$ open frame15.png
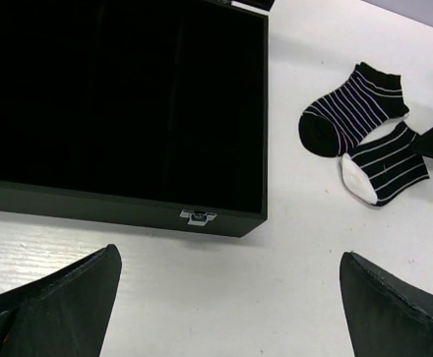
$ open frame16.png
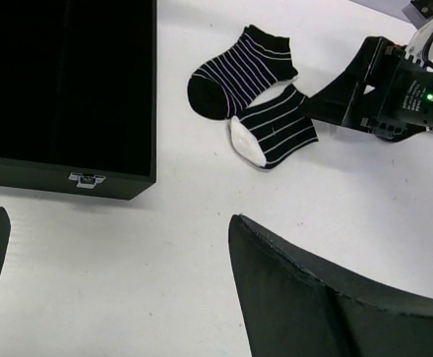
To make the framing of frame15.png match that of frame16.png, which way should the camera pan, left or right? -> Right
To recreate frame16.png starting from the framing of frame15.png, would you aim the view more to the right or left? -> Right
